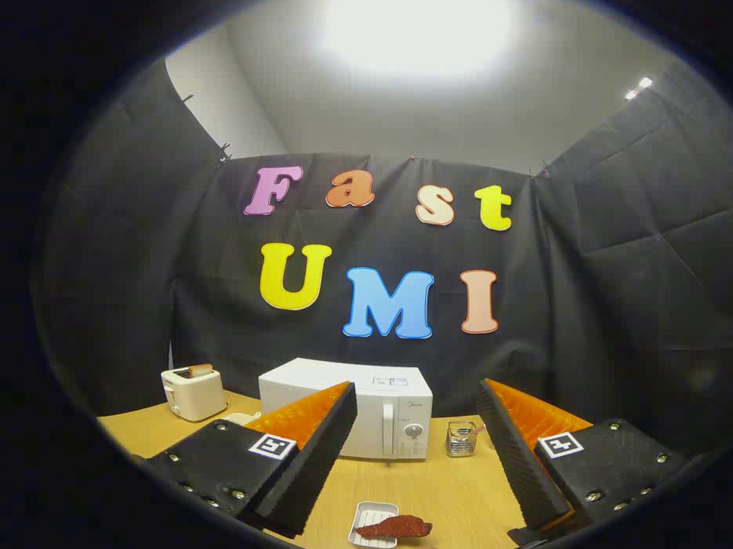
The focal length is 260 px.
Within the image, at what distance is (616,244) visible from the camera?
0.496m

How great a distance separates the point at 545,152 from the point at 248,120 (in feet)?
9.552

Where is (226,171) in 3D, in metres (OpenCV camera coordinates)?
(-0.822, -0.649, 1.170)

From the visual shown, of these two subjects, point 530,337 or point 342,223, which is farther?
point 342,223

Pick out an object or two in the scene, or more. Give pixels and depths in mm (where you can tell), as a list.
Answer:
- small clear container (461,438)
- white microwave (370,421): 468 mm
- cream toaster (193,391)
- small white ribbed tray (378,511)
- wooden table (453,492)

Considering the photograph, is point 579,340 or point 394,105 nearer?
point 579,340

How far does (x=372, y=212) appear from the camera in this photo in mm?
1086

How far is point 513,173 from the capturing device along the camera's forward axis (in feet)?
3.647

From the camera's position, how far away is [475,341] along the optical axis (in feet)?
2.986

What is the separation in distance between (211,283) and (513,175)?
1.598 metres

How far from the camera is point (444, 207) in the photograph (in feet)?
3.522

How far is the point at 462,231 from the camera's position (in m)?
1.035

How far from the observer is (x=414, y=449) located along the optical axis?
0.444 m

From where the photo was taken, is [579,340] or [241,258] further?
[241,258]

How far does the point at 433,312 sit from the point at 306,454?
933mm

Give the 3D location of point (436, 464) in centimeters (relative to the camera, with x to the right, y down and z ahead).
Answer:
(13.1, 52.0, 43.0)

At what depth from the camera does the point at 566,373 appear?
0.600 m

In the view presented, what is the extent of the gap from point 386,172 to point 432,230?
1.346 feet
